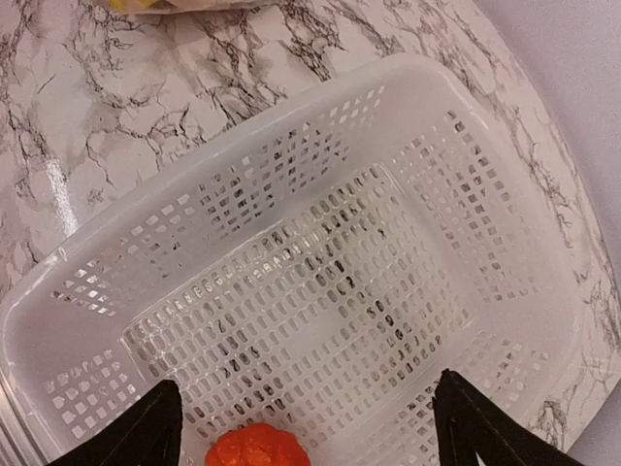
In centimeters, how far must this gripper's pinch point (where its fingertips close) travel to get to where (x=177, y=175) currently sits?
12.1

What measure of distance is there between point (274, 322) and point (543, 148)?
0.401 metres

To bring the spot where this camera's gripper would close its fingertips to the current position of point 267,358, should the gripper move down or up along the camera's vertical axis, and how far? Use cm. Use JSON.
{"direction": "down", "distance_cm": 4.9}

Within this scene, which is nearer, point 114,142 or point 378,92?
point 378,92

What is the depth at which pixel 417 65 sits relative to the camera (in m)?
0.201

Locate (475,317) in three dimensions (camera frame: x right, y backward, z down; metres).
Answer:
(0.166, -0.284, 0.084)

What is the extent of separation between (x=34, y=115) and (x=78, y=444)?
296mm

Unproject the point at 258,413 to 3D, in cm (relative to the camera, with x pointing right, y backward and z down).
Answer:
(-3.6, -24.1, 14.7)

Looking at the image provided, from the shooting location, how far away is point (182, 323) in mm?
242

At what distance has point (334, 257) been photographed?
0.273m

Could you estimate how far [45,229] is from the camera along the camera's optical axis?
0.233 m

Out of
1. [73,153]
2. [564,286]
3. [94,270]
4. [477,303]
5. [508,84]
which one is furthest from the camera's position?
[508,84]

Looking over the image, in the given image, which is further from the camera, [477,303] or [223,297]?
[477,303]

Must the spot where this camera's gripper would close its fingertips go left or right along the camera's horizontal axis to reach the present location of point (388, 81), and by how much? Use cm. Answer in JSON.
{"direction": "right", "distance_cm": 5.5}

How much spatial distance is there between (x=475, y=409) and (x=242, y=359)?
0.208 meters

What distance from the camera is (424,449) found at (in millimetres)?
213

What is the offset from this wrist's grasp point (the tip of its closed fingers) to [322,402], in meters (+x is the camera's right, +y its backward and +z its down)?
(0.015, -0.157, 0.090)

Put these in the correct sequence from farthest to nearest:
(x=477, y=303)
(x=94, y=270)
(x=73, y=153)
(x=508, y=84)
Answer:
(x=508, y=84) > (x=477, y=303) > (x=73, y=153) > (x=94, y=270)

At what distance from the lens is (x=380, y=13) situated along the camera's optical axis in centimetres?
34.0

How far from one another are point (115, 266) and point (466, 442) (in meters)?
0.188

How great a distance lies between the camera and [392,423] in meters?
0.254

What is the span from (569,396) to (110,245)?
51.9 centimetres

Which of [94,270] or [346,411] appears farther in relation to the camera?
[346,411]

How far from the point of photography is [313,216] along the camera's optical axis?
27.5 cm

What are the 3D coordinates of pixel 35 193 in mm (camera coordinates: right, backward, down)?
(-243, -236, -33)

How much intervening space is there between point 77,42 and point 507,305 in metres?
0.504

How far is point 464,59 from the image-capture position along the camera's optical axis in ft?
1.155
